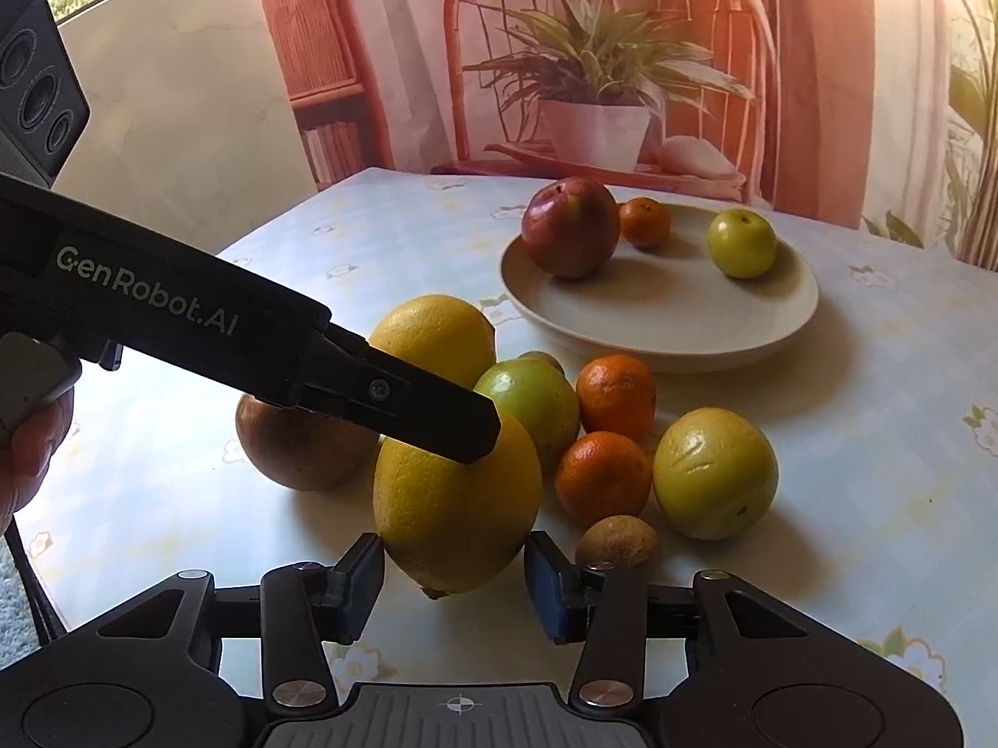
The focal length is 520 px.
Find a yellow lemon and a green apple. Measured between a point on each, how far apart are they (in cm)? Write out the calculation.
Yellow lemon: pixel (452, 524), depth ≈ 12.6 cm
Green apple: pixel (739, 239), depth ≈ 27.6 cm
Offset across the image ≈ 22.4 cm
Depth offset = 27.6 - 12.6 = 15.0 cm
Total distance = √(offset across the image² + depth offset²) = √(22.4² + 15.0²) = 27.0 cm
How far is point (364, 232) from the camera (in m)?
0.463
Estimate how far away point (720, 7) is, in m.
0.354
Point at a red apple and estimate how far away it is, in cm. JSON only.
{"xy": [573, 220], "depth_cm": 28.9}
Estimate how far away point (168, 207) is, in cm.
91.5
